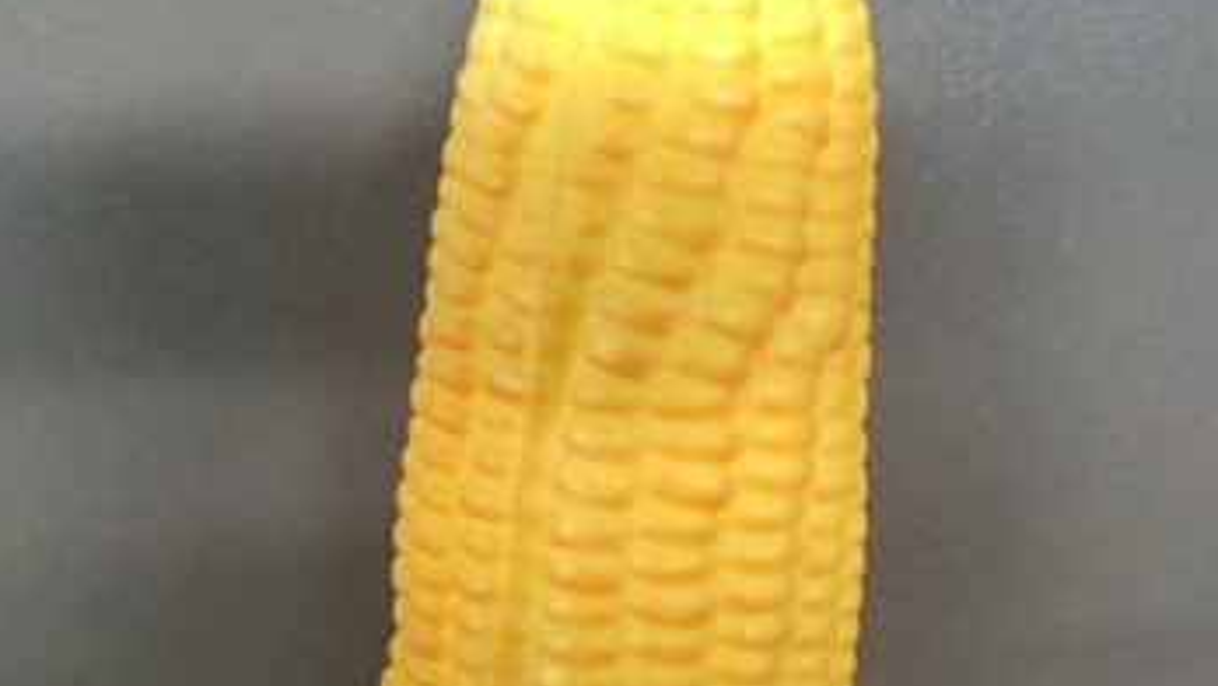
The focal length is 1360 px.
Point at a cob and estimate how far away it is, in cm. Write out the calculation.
Position in the image: (631, 390)
Edge pixels: (419, 367), (865, 403)
Apparent size = √((865 - 419)² + (403 - 367)²) = 447 px
Actual size ≈ 4.4 cm
Depth = focal length · actual size / apparent size = 1360 · 4.4 / 447 = 13.4 cm
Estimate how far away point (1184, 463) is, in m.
0.161
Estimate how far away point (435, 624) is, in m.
0.134
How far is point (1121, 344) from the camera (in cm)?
15.8
